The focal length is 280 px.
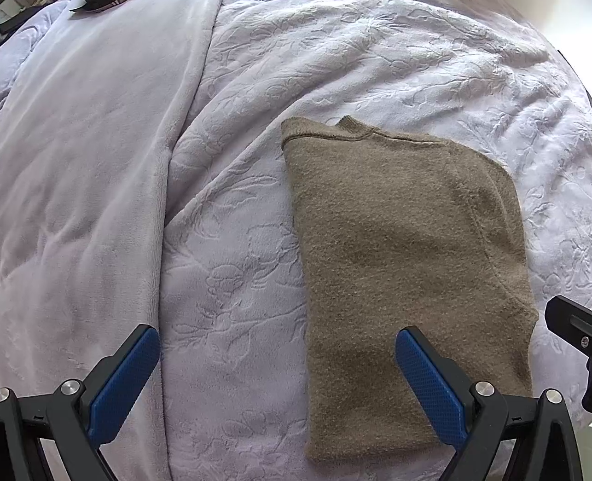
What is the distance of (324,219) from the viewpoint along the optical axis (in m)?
0.243

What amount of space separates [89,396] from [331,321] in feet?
0.596

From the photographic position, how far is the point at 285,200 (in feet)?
0.912

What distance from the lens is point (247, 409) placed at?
218 mm

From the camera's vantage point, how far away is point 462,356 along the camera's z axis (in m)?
0.195

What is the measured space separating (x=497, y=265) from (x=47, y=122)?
662 millimetres

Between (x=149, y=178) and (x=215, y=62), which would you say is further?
(x=215, y=62)

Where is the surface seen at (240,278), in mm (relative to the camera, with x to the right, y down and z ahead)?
(-51, 35, 258)

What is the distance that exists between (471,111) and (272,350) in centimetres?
38.0

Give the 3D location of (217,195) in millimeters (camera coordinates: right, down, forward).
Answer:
(-80, -47, 282)

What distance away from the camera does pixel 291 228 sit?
10.67 inches

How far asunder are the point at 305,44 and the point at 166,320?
38.3cm

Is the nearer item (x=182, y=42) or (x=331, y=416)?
(x=331, y=416)

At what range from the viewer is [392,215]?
0.794ft

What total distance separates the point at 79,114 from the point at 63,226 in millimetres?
191

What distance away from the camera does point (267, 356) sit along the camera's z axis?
236 millimetres

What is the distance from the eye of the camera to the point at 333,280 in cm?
22.8

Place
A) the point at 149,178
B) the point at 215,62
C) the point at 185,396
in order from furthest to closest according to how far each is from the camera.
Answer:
the point at 215,62 > the point at 149,178 > the point at 185,396

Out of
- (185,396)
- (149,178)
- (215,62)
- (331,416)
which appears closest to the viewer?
(331,416)

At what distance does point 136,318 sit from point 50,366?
154 mm

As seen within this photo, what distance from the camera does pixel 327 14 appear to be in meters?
0.334

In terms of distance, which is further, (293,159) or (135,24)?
(135,24)

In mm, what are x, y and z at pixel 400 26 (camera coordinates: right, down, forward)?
(169, -328, 325)
